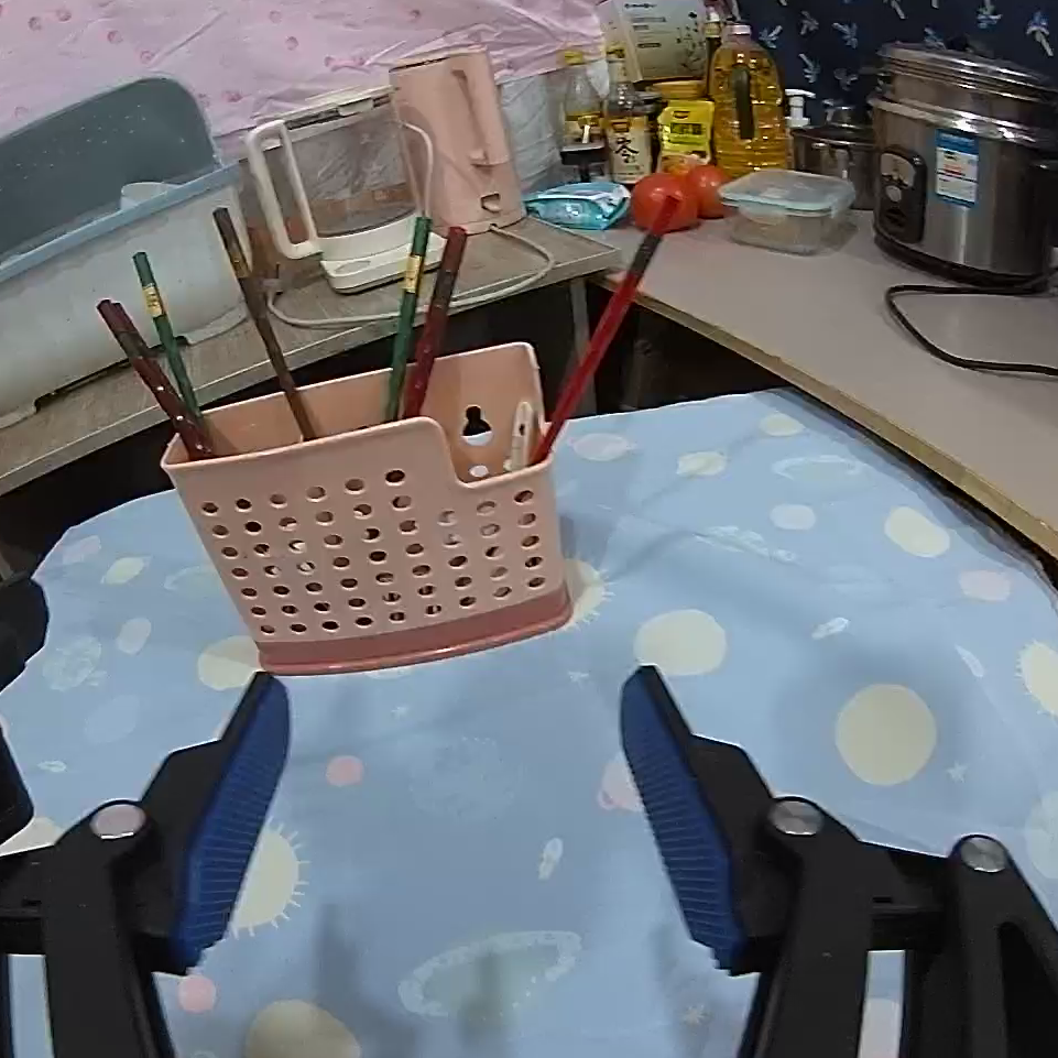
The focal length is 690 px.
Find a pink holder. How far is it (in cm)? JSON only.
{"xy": [392, 544], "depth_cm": 33.1}
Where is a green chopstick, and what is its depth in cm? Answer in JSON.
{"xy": [416, 261], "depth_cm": 32.1}
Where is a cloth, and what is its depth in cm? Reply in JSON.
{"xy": [459, 991], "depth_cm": 22.4}
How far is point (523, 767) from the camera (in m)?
0.307
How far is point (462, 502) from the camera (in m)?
0.321
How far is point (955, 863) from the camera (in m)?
0.060
